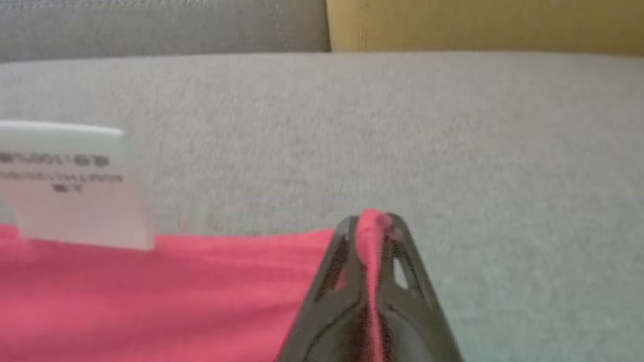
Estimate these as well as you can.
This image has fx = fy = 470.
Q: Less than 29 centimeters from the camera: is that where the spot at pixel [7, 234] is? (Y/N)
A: Y
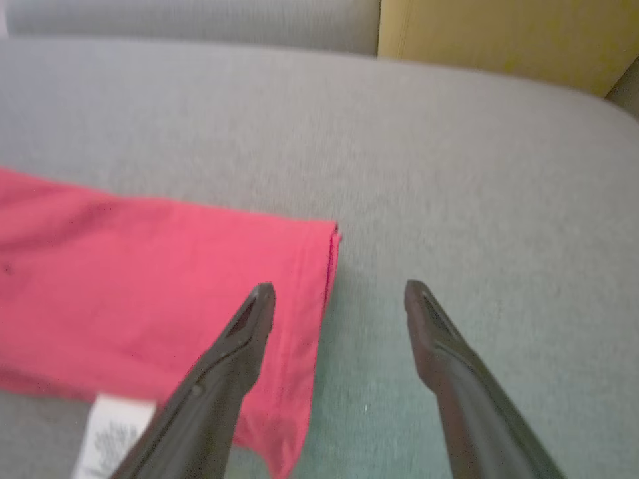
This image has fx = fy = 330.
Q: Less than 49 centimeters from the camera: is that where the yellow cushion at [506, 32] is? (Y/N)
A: Y
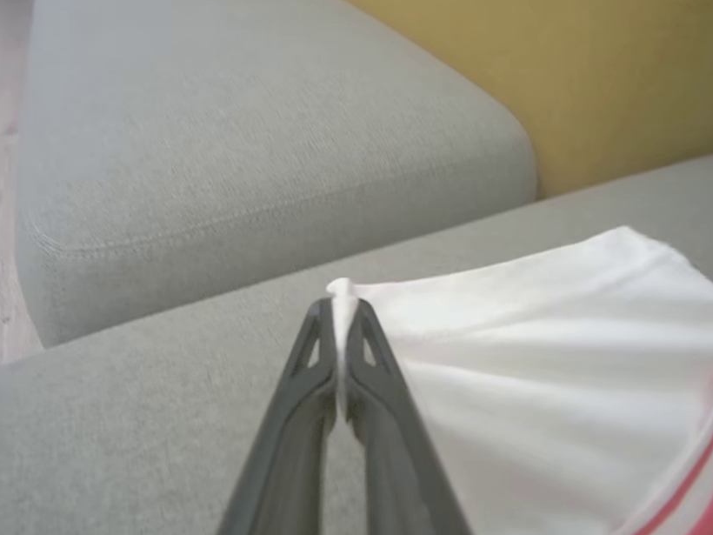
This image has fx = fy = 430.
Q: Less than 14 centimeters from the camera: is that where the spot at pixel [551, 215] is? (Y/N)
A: N
